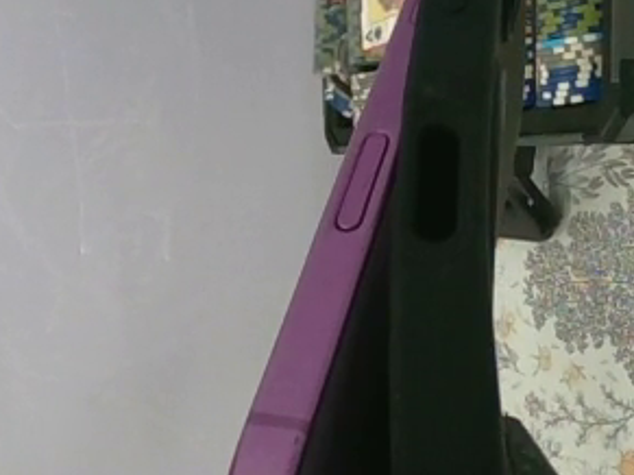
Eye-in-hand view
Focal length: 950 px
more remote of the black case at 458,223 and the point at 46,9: The point at 46,9.
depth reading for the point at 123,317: 31in.
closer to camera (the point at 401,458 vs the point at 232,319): The point at 401,458.
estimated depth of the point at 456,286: 4in.
